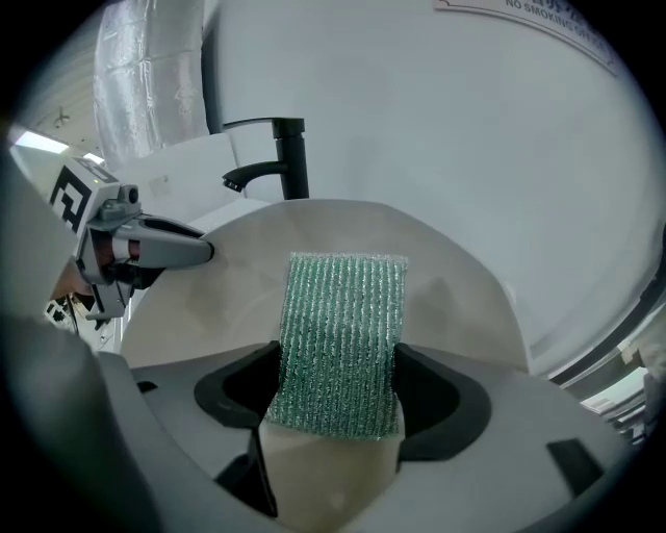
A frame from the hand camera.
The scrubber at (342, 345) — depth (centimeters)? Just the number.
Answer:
8.1
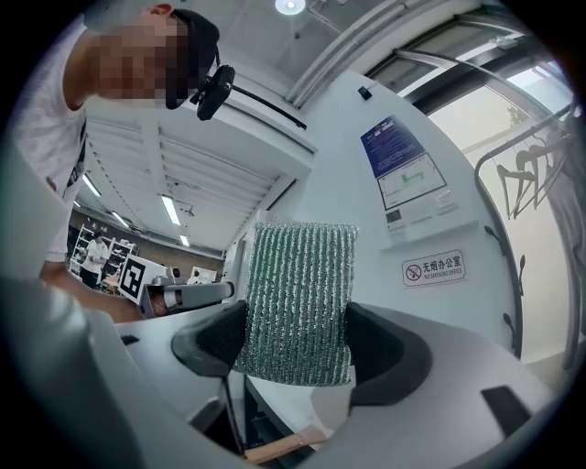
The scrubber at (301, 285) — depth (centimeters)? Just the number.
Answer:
8.5
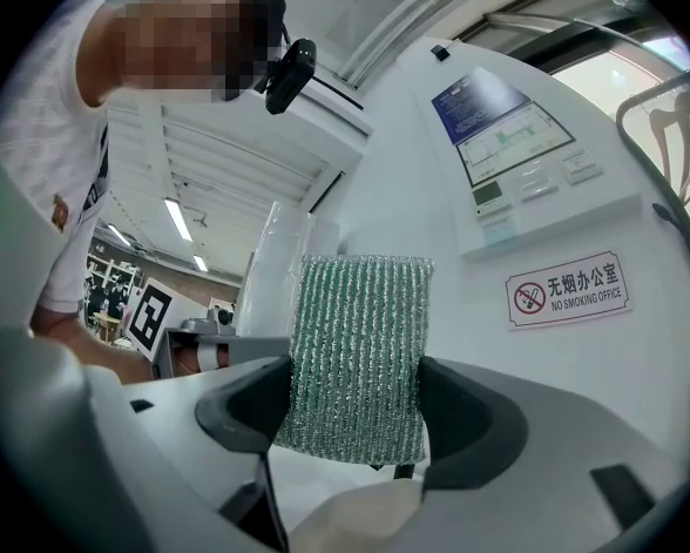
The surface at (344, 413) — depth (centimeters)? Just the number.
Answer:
7.0
